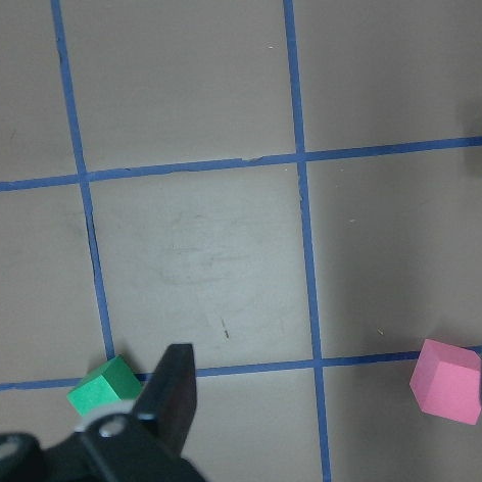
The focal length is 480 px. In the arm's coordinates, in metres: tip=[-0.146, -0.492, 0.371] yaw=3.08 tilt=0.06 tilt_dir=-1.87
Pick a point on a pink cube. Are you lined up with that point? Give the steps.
Pink cube: pixel (445, 377)
Where the gripper would land: (317, 220)
Error right in the image ≈ 0.129 m
Error up in the image ≈ -0.156 m
Image right, in the arm's axes = (cos(yaw), sin(yaw)) = (cos(3.08), sin(3.08)) = (-0.998, 0.062)
Image up, in the arm's axes = (-sin(yaw), cos(yaw)) = (-0.062, -0.998)
Move = error right × image right + error up × image up = 0.129 × (-0.998, 0.062) + (-0.156) × (-0.062, -0.998) = (-0.119, 0.164) m
New position = tip + move = (-0.146, -0.492) + (-0.119, 0.164) = (-0.265, -0.328) m
Length of the move = √((-0.119)² + 0.164²) = 0.203 m
Lined up (within 0.02 m)? 0.203 ≥ 0.02, so no
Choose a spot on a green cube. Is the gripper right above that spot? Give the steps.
Green cube: pixel (112, 382)
Where the gripper would land: (317, 220)
Error right in the image ≈ -0.225 m
Error up in the image ≈ -0.170 m
Image right, in the arm's axes = (cos(yaw), sin(yaw)) = (cos(3.08), sin(3.08)) = (-0.998, 0.062)
Image up, in the arm's axes = (-sin(yaw), cos(yaw)) = (-0.062, -0.998)
Move = error right × image right + error up × image up = -0.225 × (-0.998, 0.062) + (-0.170) × (-0.062, -0.998) = (0.235, 0.156) m
New position = tip + move = (-0.146, -0.492) + (0.235, 0.156) = (0.089, -0.336) m
Length of the move = √(0.235² + 0.156²) = 0.282 m
Lined up (within 0.02 m)? 0.282 ≥ 0.02, so no
